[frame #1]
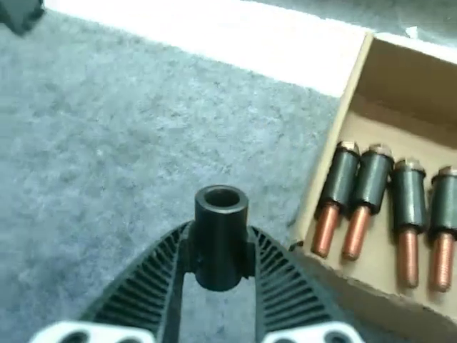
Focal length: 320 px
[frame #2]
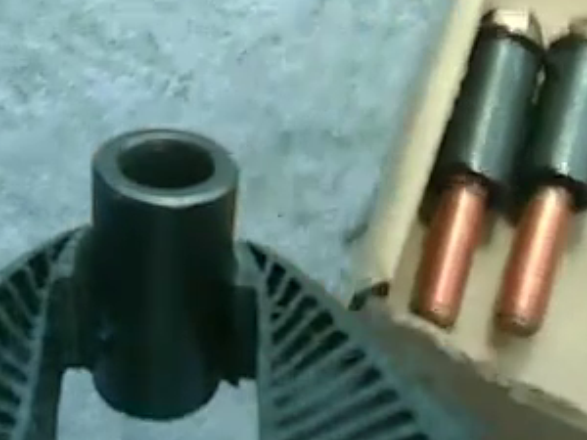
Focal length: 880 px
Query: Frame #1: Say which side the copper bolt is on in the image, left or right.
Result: right
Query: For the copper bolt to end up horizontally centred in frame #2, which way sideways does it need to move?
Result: left
